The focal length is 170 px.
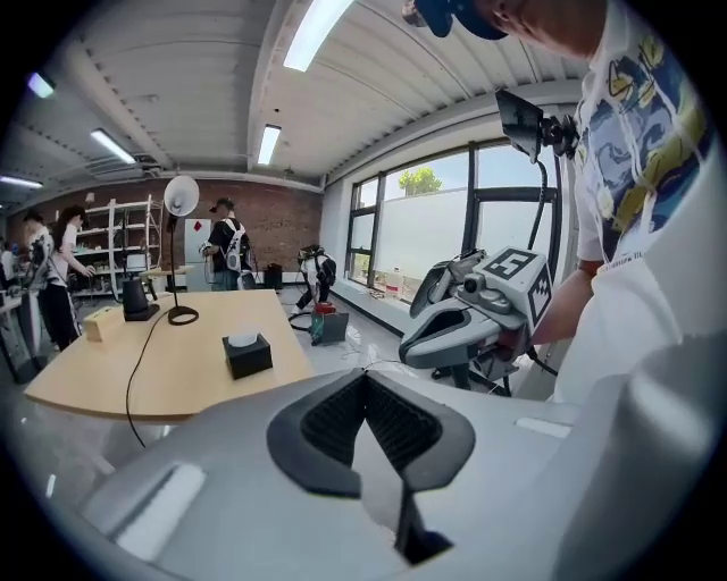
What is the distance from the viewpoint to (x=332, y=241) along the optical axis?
393.8cm

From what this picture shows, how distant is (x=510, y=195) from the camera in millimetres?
1306

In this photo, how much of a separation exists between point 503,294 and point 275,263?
4.593 m

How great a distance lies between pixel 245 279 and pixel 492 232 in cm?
271.5

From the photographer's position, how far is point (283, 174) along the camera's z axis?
3.521 meters

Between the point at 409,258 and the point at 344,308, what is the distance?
1525mm

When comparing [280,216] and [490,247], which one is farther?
[280,216]

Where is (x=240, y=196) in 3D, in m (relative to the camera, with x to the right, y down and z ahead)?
(-2.852, -2.134, 3.188)

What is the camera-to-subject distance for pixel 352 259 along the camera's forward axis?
3934 mm

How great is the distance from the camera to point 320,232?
176.49 inches

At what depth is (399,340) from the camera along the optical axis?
220.5cm

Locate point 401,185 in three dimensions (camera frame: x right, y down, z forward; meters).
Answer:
(0.640, -1.733, 2.581)

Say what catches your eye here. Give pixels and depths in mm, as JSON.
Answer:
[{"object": "tissue box", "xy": [245, 355], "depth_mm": 377}]

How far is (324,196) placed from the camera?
430.3 cm

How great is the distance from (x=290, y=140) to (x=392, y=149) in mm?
1736

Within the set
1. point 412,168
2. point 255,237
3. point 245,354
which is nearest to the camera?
point 245,354

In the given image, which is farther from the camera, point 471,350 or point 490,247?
point 490,247

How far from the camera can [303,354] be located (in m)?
0.523
